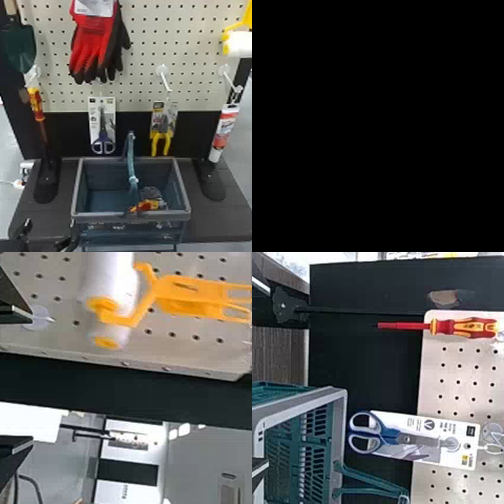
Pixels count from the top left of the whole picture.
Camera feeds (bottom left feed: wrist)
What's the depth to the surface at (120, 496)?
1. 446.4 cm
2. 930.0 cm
1. 446.4 cm
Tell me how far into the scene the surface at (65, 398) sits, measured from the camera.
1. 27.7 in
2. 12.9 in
2. 12.9 in
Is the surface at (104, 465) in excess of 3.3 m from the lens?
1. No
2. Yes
2. Yes
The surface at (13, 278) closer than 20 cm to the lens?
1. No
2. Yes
1. No
